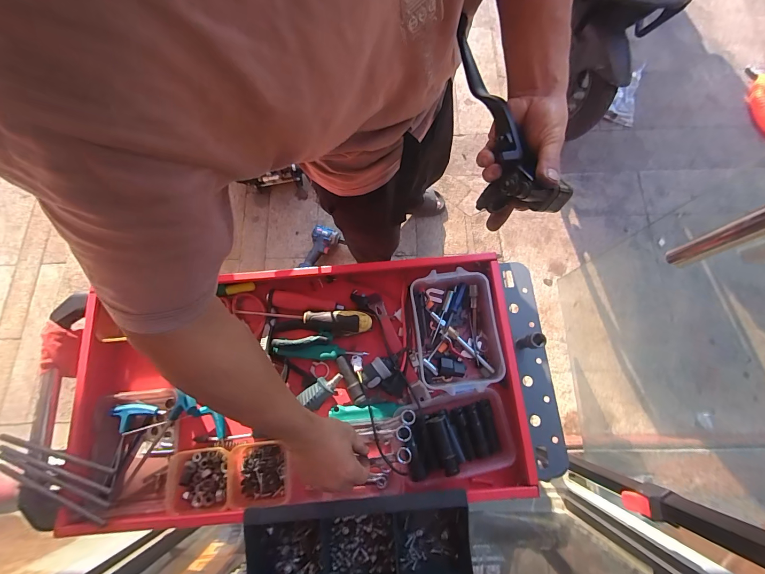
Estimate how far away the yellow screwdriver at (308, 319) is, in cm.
55.2
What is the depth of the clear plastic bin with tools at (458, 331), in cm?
54.0
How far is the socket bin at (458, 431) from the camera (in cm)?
50.3
